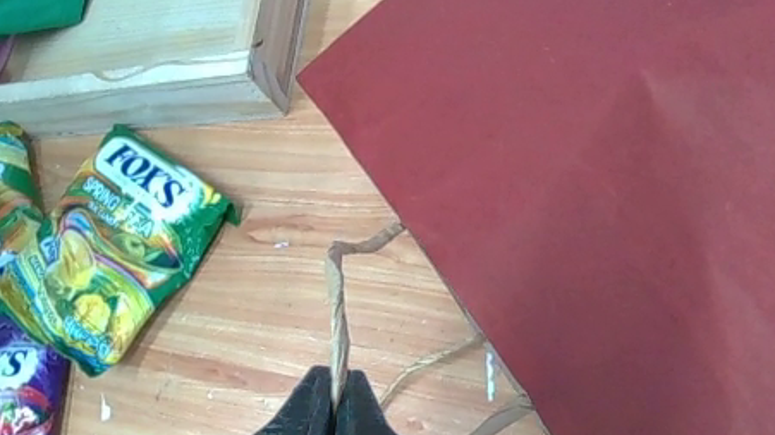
Q: Looking at the picture, what's the actual width of the colourful packet seen at (136, 220) in centimetres? Number only.
A: 14.7
